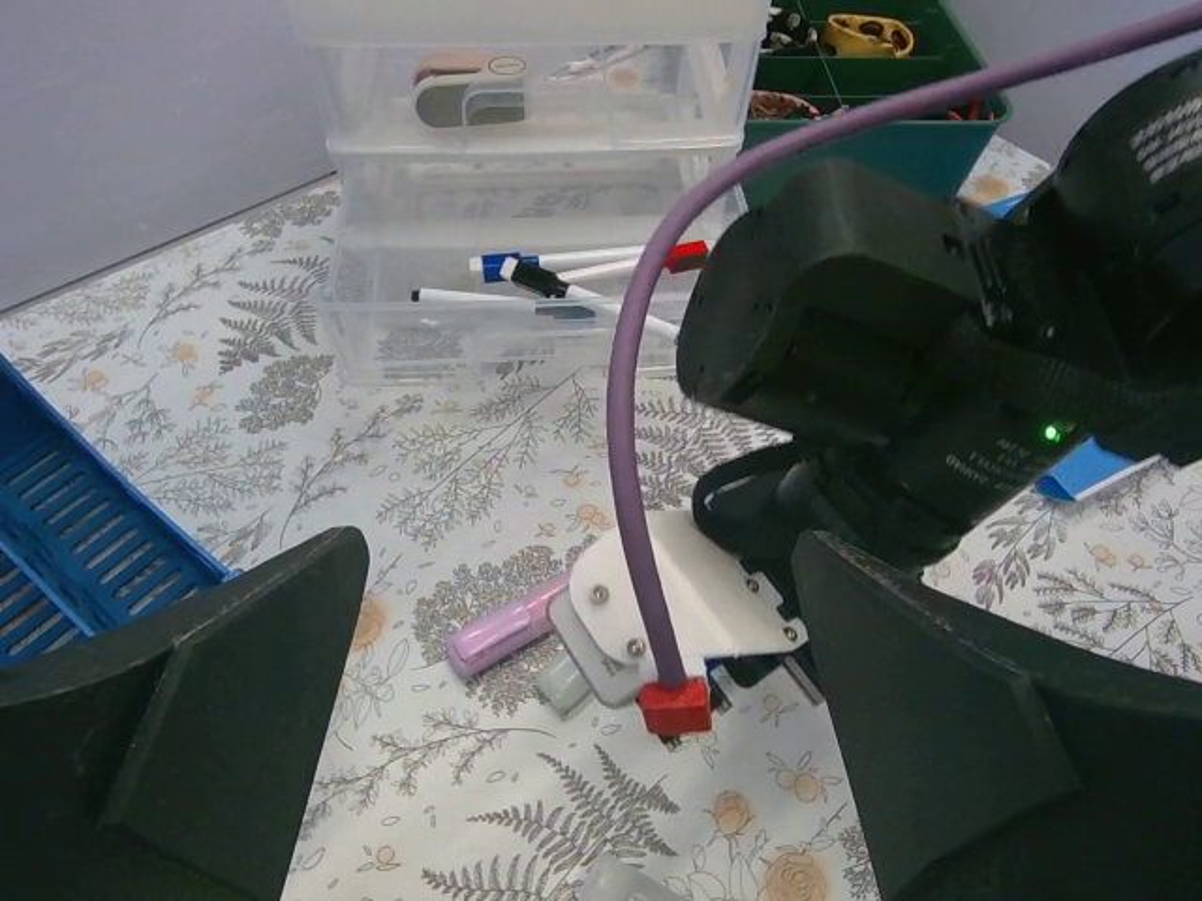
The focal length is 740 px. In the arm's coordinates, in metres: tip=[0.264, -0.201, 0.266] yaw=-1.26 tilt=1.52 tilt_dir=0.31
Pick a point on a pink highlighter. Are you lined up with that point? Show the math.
Pink highlighter: at (519, 624)
Where the gripper would land if lowered vertically: (564, 805)
Offset right in the picture ≈ -0.025 m
Offset up in the picture ≈ 0.082 m
Picture right, in the arm's axes = (cos(yaw), sin(yaw)) = (cos(-1.26), sin(-1.26)) = (0.306, -0.952)
Picture up, in the arm's axes = (-sin(yaw), cos(yaw)) = (0.952, 0.306)
Move = offset right × picture right + offset up × picture up = -0.025 × (0.306, -0.952) + 0.082 × (0.952, 0.306) = (0.070, 0.049) m
Target = tip + move = (0.264, -0.201) + (0.070, 0.049) = (0.334, -0.152) m
Length of the move = √(0.070² + 0.049²) = 0.085 m
Lined up (within 0.02 m)? 0.085 ≥ 0.02, so no
